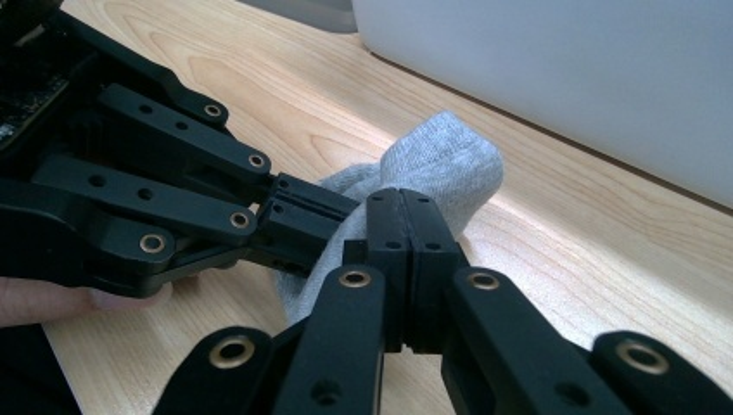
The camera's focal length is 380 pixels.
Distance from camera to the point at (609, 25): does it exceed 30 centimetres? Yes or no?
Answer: No
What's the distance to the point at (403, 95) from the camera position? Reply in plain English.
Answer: Roughly 20.7 centimetres from the viewpoint.
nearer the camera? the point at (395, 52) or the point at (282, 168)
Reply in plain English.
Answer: I'd say the point at (282, 168).
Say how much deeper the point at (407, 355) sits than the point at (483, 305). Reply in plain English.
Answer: Close to 6.4 centimetres.
